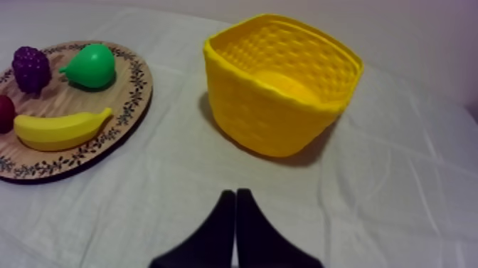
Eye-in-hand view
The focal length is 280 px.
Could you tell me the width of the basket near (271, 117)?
My estimate is 161 millimeters.

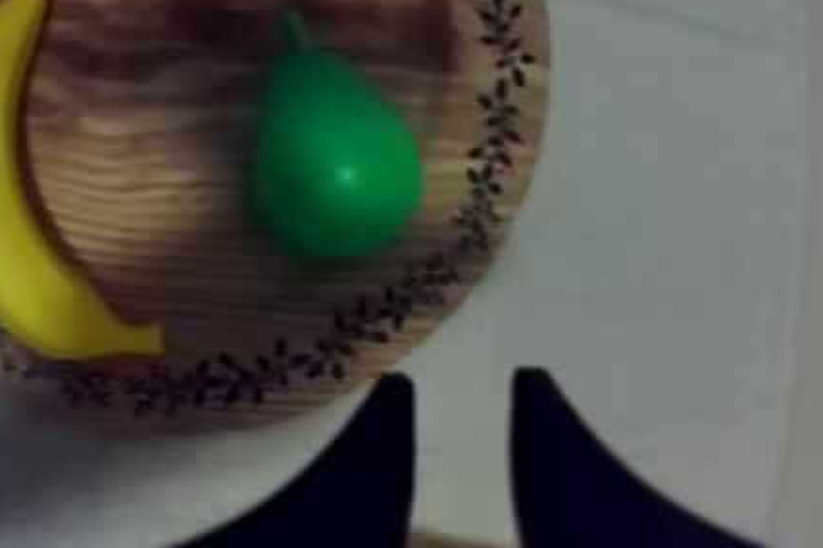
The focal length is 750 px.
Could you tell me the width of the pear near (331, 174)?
My estimate is 70 millimeters.

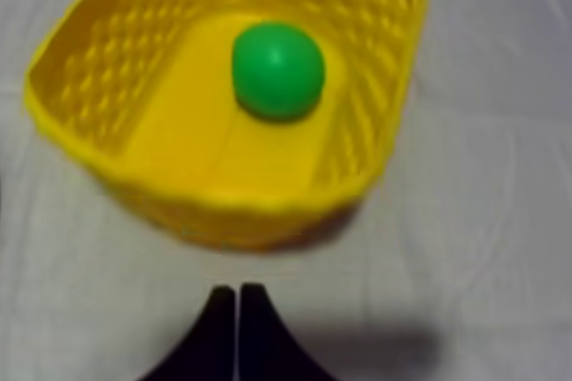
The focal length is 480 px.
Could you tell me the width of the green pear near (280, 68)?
My estimate is 59 millimeters.

